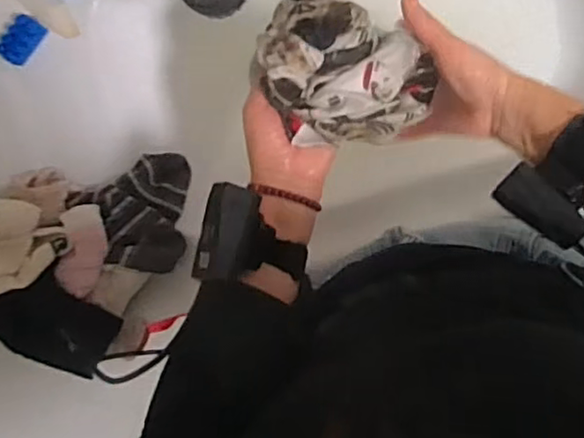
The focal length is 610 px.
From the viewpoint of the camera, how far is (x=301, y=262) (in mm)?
481

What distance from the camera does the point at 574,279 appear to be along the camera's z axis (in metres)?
0.44

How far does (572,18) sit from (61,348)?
608mm

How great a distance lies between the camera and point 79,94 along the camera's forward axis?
66.3 cm

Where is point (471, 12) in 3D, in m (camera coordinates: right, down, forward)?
(0.206, -0.236, 0.670)

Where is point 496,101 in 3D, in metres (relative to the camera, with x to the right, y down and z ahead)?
(0.158, -0.090, 0.453)

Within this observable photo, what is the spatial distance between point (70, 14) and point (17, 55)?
0.07 m

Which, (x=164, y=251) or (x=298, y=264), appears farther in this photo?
(x=164, y=251)

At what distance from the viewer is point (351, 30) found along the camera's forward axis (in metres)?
0.44

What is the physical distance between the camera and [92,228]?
595 mm

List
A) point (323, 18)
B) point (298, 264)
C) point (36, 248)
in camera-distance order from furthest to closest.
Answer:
1. point (36, 248)
2. point (298, 264)
3. point (323, 18)

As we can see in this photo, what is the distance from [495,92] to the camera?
0.45 meters

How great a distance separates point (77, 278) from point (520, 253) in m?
0.40

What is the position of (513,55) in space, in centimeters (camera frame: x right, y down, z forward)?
(25.7, -18.8, 67.4)

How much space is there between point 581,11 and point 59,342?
61.5 cm

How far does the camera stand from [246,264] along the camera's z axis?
44.7 centimetres

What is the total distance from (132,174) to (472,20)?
41.1 cm

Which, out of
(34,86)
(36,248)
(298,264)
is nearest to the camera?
(298,264)

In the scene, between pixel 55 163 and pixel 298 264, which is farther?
pixel 55 163

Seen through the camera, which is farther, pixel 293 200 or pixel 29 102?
pixel 29 102

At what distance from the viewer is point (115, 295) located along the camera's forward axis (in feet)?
1.99

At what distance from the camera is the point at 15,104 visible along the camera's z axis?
25.77 inches

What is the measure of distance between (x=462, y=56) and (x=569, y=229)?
0.505ft
